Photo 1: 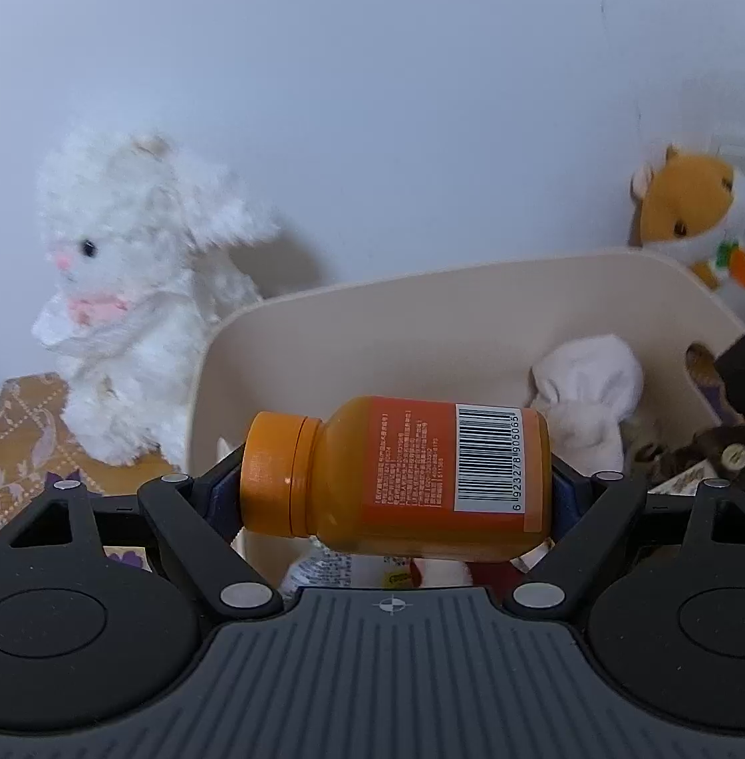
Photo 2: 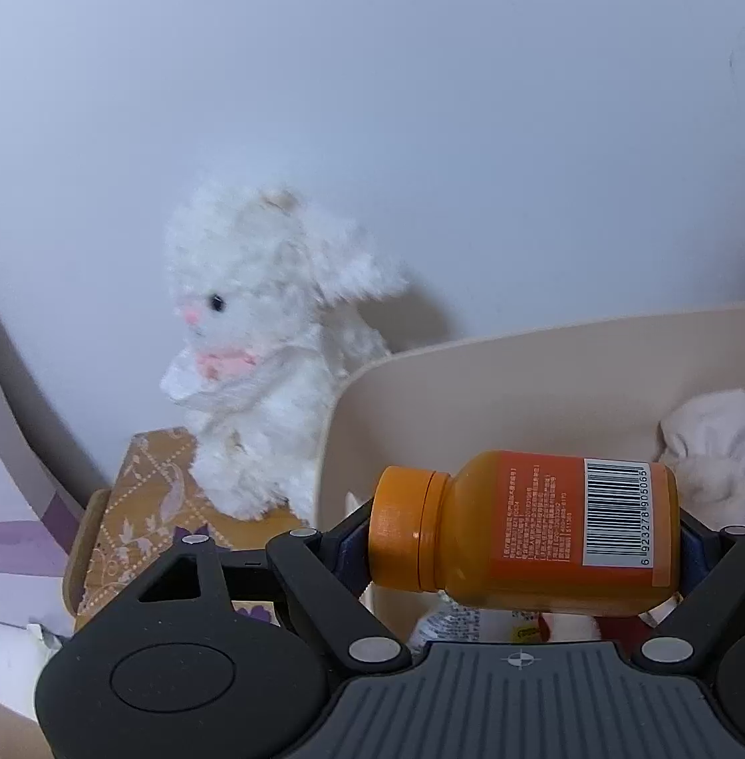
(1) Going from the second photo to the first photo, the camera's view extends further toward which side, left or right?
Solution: Right
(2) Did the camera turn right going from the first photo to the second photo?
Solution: No
